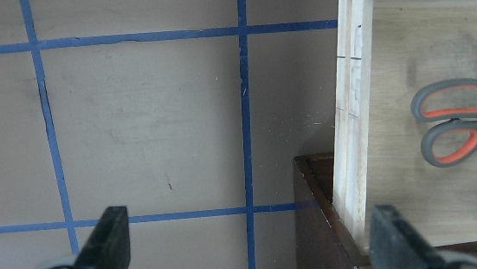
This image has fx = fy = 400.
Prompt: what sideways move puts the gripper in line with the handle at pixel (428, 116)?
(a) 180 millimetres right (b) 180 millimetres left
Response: a

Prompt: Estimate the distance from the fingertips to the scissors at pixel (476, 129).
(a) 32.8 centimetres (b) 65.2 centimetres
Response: a

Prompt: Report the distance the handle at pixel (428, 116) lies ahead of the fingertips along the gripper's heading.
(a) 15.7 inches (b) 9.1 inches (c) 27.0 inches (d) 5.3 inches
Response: b

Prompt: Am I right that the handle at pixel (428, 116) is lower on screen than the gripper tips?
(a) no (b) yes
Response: a

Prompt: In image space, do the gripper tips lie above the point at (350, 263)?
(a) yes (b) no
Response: a

